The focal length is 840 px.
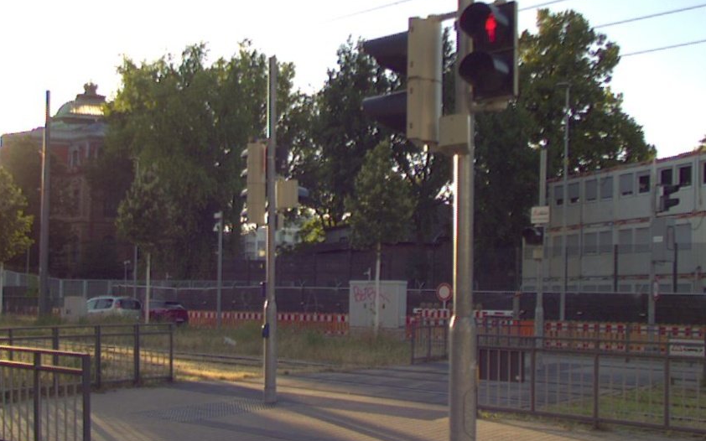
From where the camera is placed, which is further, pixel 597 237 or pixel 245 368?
pixel 597 237

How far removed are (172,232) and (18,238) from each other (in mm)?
10329

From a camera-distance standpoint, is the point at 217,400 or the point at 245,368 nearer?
the point at 217,400

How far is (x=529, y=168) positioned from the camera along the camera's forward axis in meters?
46.5

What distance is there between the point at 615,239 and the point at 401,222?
26.0 m

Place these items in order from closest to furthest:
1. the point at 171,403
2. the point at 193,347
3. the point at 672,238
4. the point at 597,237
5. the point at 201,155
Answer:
1. the point at 171,403
2. the point at 193,347
3. the point at 672,238
4. the point at 597,237
5. the point at 201,155

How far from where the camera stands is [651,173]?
146ft

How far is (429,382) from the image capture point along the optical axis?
1512cm

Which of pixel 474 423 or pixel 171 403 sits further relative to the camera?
pixel 171 403

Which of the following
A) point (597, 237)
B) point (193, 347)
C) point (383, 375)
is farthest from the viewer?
point (597, 237)

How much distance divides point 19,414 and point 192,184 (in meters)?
55.1

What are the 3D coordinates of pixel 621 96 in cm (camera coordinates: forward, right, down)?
(6587, 1928, -867)

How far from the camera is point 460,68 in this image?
17.0ft

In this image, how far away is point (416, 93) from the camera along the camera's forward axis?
17.0 ft

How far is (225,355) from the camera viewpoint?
70.3ft

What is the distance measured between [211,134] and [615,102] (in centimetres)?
3024

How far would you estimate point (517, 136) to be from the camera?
1819 inches

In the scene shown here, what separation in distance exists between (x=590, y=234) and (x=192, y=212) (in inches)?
1233

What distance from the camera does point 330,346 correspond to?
2166 cm

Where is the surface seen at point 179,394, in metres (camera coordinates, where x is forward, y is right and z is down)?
(11.66, -2.48, 2.42)

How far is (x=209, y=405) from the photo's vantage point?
34.1 ft

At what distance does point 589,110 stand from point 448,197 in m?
15.6

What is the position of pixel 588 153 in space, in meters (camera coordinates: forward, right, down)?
(59.49, 15.42, -4.27)
